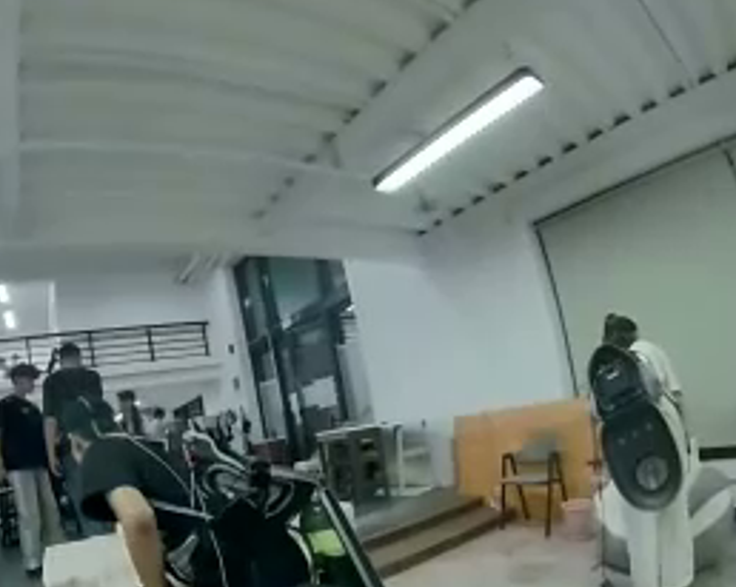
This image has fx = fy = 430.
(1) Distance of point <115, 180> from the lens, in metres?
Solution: 2.69
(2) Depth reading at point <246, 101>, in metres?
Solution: 2.58
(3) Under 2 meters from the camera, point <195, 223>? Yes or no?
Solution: No
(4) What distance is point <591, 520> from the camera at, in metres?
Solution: 3.22
